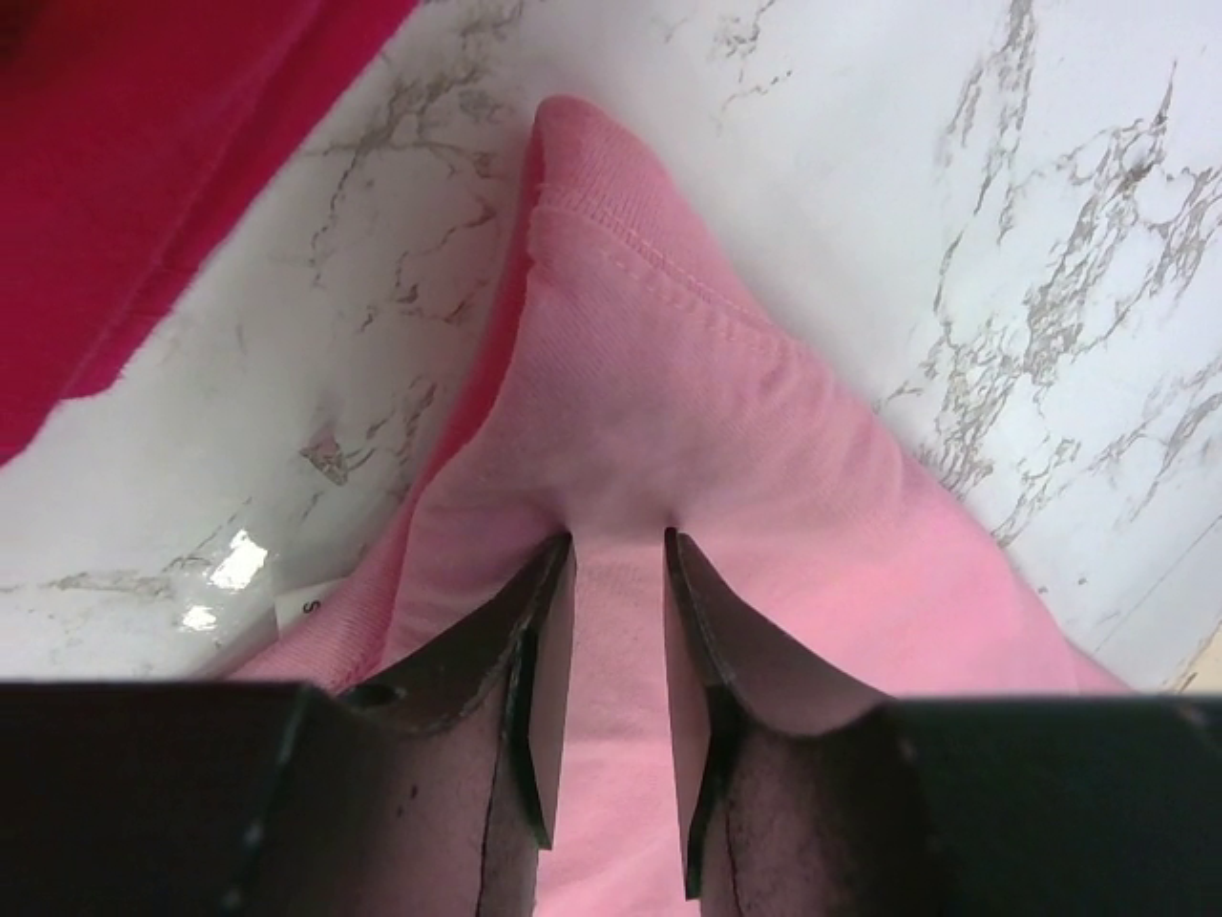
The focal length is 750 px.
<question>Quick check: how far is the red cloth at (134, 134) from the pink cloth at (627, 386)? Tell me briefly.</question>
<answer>Somewhere around 85 millimetres.</answer>
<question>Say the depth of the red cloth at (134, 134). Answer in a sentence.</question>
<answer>I'd say 53 millimetres.</answer>
